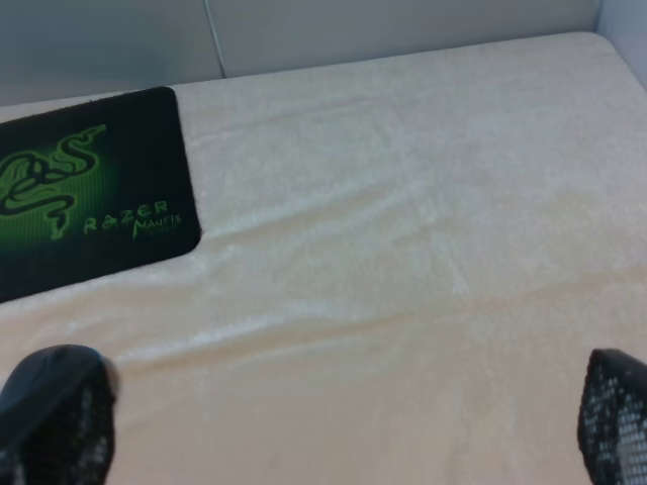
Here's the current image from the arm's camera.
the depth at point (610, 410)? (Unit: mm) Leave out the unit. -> 111
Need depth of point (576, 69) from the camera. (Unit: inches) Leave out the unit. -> 24.4
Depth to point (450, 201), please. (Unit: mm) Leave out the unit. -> 510
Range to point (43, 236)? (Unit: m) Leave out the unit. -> 0.526
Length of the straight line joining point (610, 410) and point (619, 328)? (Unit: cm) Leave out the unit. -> 33.8
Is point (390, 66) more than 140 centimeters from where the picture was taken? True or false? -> False
